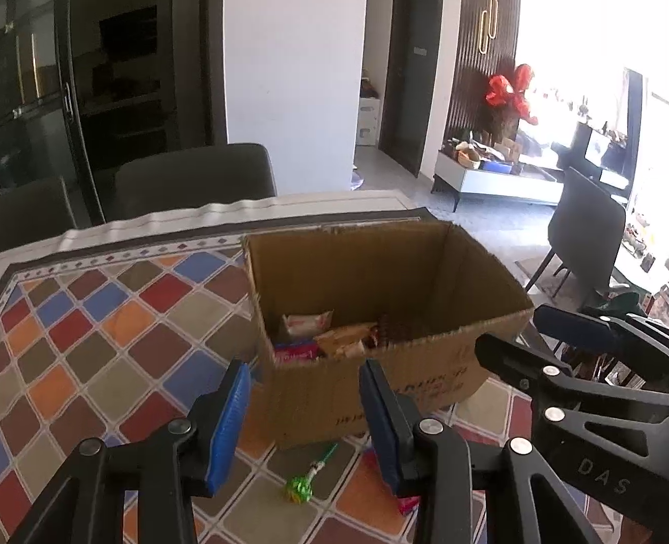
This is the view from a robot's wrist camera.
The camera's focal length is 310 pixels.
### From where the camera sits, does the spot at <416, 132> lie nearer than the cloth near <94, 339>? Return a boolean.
False

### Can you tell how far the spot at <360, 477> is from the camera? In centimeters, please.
25 cm

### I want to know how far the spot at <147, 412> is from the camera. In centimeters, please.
27 cm

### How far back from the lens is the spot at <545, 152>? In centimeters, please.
265 cm

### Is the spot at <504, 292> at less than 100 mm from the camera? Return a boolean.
False

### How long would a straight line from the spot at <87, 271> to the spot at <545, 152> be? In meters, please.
3.77 m

